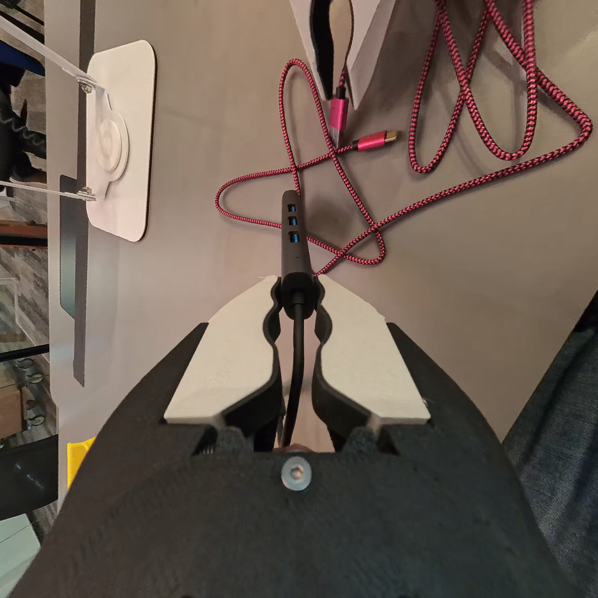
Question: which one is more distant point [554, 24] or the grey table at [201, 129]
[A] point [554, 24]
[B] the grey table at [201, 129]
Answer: [B]

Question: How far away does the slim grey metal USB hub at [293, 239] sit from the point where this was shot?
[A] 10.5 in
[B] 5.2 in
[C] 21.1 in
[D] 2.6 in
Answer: [B]

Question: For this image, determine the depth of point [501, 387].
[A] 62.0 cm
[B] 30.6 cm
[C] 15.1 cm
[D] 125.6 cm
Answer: [C]

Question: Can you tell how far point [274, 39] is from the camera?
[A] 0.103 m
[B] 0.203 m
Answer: [B]

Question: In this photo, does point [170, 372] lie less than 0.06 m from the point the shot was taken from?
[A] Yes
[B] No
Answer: [B]

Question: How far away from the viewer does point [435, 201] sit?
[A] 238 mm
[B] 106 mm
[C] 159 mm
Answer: [C]

